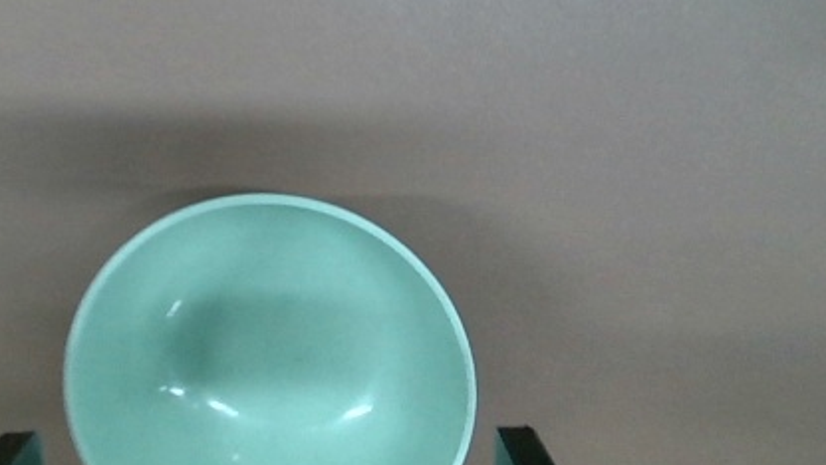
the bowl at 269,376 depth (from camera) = 29.7 cm
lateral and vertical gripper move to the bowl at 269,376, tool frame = Left by 0.9 cm; down by 3.9 cm
